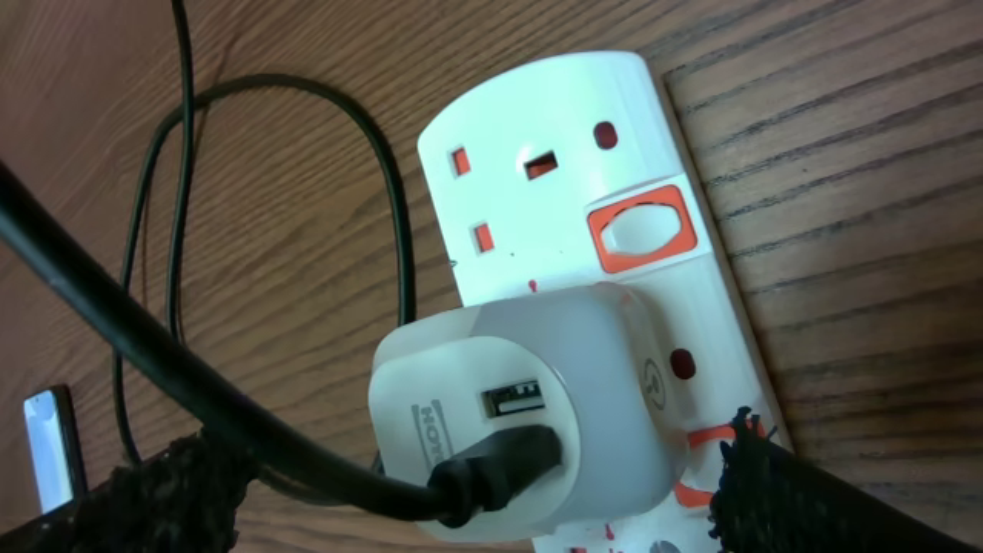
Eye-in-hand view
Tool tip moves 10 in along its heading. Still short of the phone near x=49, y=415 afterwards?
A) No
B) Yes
A)
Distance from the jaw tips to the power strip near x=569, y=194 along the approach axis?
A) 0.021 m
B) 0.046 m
B)
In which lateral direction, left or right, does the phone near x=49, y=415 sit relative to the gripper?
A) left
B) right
A)
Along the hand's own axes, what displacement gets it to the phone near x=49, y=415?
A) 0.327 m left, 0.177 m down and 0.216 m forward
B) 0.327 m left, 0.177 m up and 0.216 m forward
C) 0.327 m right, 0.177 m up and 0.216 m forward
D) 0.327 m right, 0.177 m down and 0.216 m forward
A)
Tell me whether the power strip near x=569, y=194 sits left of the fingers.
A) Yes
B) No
B)
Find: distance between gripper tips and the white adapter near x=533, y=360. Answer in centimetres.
2.1 cm
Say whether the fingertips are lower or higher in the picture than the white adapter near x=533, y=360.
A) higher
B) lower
B)
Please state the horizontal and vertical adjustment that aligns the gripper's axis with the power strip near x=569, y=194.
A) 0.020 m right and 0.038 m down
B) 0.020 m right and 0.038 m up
B)
